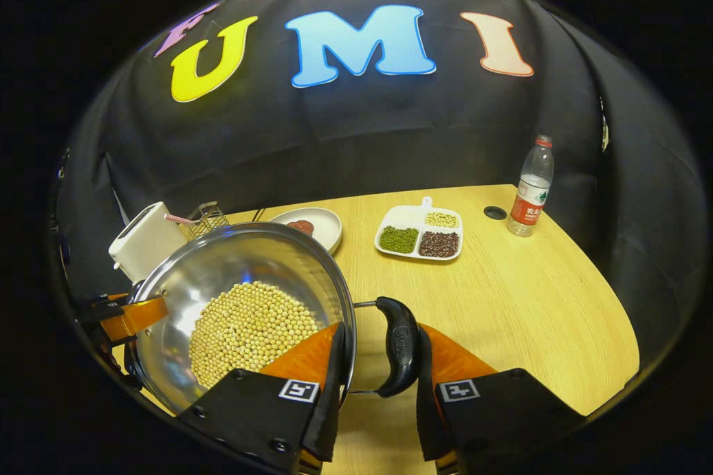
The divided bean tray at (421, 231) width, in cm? approx. 16.6 cm
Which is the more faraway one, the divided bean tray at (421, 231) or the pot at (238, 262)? the divided bean tray
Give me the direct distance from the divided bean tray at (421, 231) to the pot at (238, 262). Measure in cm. approx. 31.7 cm
